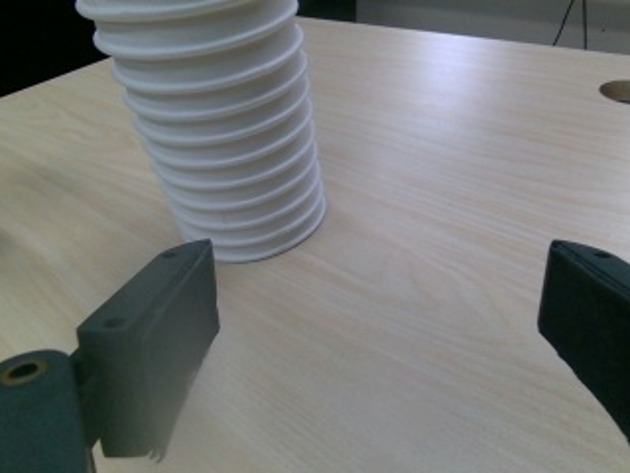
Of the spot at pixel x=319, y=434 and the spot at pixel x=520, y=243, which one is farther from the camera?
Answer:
spot at pixel x=520, y=243
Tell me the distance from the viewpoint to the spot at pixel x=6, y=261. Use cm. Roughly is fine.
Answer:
26
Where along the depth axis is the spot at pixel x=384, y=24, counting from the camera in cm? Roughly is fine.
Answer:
164
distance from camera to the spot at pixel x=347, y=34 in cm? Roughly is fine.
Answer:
50
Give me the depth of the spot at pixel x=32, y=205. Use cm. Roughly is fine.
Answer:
30
